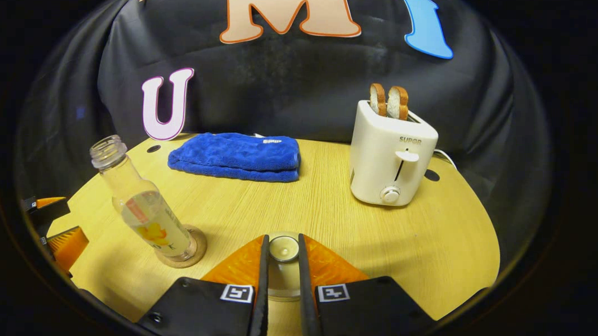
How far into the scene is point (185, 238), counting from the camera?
It's about 19 centimetres away.
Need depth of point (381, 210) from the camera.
Point (381, 210) sits about 30 centimetres away.
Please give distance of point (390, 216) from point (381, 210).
It comes to 2 centimetres.
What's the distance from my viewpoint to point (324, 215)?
That's 30 centimetres.
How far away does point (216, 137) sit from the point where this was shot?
About 49 centimetres from the camera.
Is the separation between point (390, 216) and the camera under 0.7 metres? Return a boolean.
true
